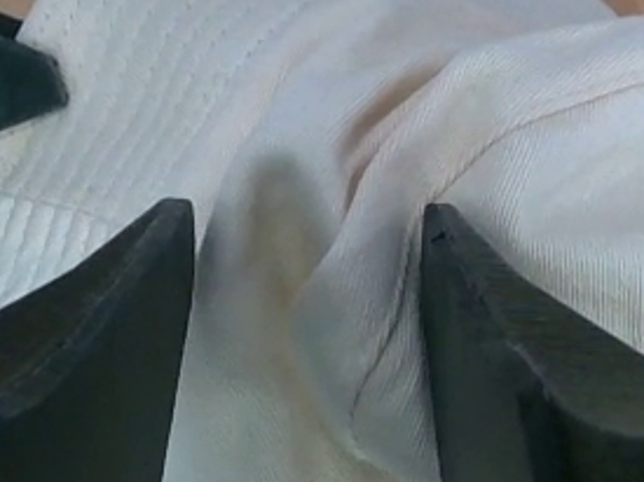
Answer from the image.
By my estimate, the point at (614, 466) is 5.0 centimeters from the camera.
Depth-wise, of the point at (90, 438) and the point at (380, 125), the nearer is the point at (90, 438).
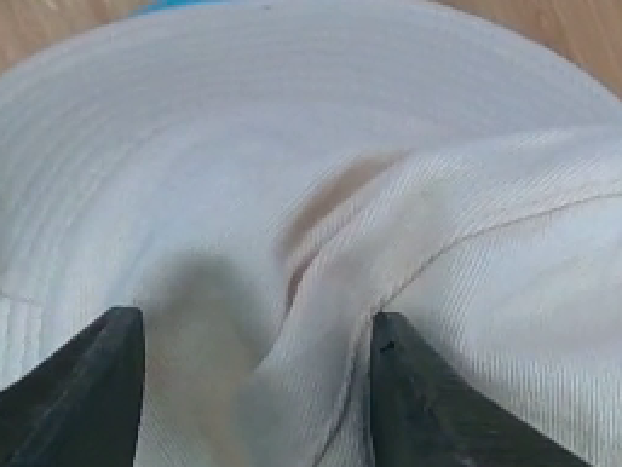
By my estimate, the point at (61, 206) is 18.2 centimeters from the camera.
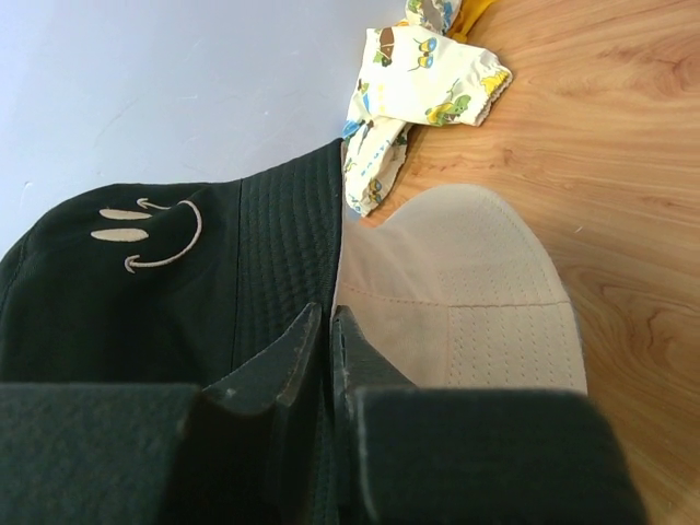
By my estimate, the point at (689, 120) is 29.1 centimeters from the camera.
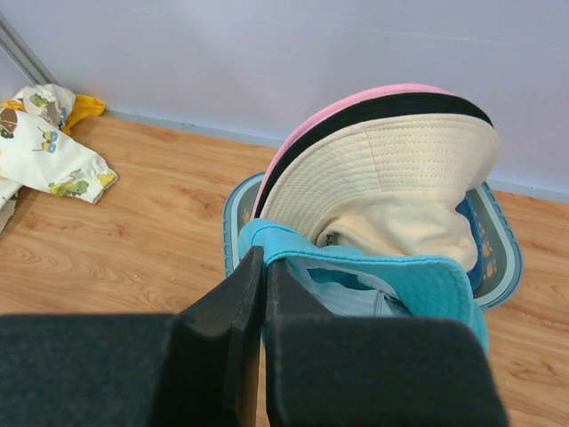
By my estimate, the point at (62, 226) is 63.0 centimeters from the camera.
